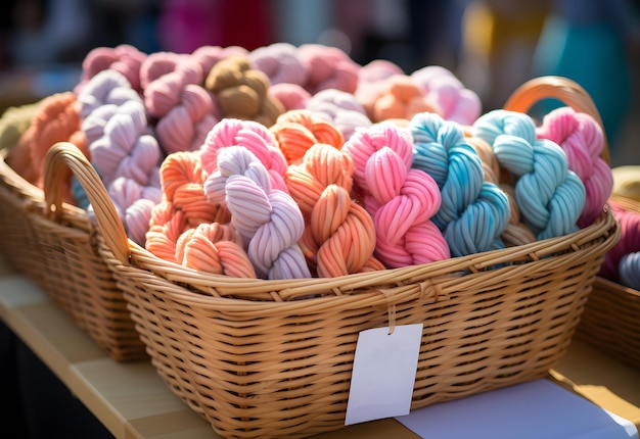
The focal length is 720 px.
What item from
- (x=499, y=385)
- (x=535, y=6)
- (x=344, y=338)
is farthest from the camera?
(x=535, y=6)

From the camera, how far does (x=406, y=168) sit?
765 millimetres

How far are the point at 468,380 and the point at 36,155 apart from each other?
697 mm

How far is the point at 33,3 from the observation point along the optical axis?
156 inches

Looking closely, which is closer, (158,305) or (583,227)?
(158,305)

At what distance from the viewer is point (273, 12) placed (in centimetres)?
385

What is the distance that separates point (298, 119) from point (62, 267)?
1.31 feet

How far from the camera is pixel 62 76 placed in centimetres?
313

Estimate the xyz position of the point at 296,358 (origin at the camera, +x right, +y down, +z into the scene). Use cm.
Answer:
(-2, 14, 70)

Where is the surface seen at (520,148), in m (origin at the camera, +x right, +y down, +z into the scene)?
(0.23, -0.08, 0.83)

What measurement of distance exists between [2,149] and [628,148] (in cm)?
329

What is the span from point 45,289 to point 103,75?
335mm

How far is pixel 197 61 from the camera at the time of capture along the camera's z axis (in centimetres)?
105

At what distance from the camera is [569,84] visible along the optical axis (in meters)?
0.98

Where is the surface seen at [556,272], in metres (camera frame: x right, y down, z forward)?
(0.26, 0.06, 0.80)

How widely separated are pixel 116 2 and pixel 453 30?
1974 mm

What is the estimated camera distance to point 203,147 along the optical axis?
79 centimetres

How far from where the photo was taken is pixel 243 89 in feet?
3.27

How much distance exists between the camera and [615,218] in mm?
887

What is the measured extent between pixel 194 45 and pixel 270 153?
10.1 ft

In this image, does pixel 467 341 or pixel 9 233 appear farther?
pixel 9 233

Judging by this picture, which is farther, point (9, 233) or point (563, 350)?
point (9, 233)

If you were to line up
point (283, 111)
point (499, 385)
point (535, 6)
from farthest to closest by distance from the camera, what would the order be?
point (535, 6), point (283, 111), point (499, 385)
